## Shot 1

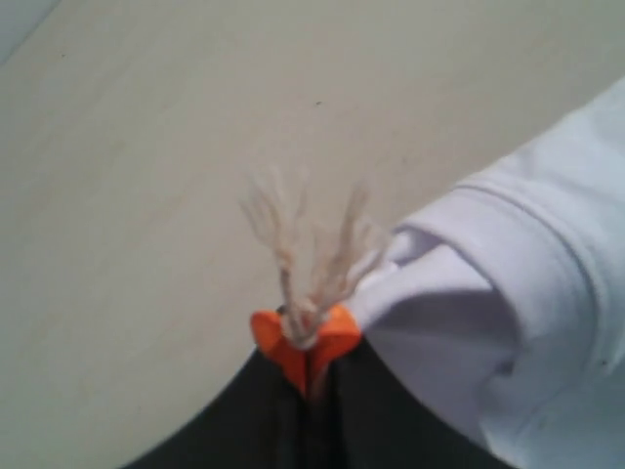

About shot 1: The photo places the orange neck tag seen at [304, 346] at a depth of 0.094 m.
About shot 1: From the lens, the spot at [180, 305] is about 0.263 m away.
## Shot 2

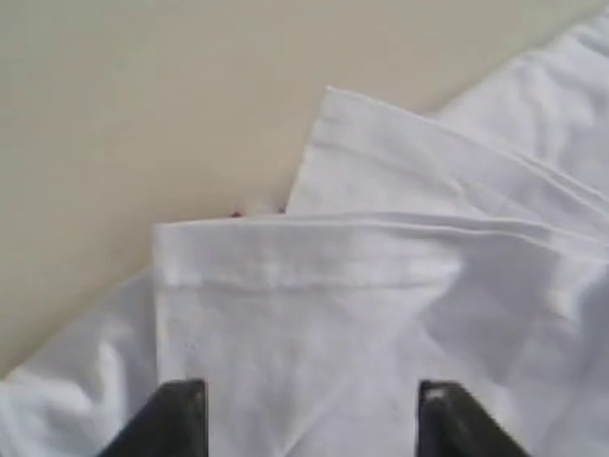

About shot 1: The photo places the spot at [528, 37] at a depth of 0.223 m.
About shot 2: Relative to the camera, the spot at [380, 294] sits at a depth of 0.263 m.
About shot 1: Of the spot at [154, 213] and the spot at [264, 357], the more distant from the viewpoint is the spot at [154, 213].
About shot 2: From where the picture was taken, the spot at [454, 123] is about 0.291 m away.
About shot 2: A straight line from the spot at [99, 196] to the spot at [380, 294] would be 0.108 m long.
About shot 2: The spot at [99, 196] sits 0.288 m from the camera.
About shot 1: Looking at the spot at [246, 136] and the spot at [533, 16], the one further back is the spot at [246, 136].
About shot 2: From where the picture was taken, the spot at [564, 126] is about 0.289 m away.
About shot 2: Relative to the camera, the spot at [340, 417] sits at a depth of 0.265 m.
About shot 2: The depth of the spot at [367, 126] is 0.293 m.
